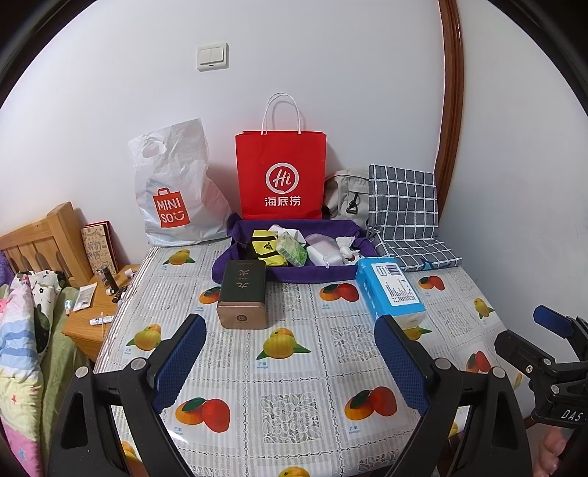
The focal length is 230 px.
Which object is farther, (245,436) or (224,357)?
(224,357)

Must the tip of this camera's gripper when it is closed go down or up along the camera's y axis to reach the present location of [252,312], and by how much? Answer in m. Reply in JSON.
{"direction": "down", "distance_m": 0.058}

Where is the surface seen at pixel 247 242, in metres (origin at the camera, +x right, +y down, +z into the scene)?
(-0.112, -0.034, 0.586)

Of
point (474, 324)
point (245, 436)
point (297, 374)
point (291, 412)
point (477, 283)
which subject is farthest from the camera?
point (477, 283)

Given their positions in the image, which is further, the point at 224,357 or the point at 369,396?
the point at 224,357

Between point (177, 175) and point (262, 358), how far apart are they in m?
0.41

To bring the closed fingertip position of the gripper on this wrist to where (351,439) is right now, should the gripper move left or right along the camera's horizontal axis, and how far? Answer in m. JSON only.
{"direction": "right", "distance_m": 0.083}

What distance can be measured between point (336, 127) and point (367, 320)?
1.800 feet

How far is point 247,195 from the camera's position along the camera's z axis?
0.58 meters

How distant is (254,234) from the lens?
0.51m

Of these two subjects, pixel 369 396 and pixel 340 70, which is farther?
pixel 340 70

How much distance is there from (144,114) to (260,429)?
81.7 cm

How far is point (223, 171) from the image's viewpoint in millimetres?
640

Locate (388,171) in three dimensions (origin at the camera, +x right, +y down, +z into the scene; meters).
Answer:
(0.266, -0.227, 0.543)

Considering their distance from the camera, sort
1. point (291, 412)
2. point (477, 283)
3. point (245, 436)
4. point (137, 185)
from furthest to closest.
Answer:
point (477, 283) > point (137, 185) > point (291, 412) > point (245, 436)

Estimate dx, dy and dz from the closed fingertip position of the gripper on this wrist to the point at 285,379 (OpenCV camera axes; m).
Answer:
(-0.007, 0.153, 0.172)

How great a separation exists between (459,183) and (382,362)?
70.2 centimetres

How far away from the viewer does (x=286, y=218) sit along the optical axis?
623 mm

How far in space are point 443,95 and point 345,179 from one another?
0.55 metres

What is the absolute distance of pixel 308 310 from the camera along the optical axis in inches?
16.48

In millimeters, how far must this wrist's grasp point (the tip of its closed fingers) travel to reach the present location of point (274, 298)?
316

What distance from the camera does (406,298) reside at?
0.36 m

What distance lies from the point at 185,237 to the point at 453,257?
0.74 meters

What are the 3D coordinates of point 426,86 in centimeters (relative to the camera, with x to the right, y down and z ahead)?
(47.1, -58.7, 50.8)

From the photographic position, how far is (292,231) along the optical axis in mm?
528

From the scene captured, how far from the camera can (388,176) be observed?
54.3cm

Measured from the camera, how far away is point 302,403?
27.3cm
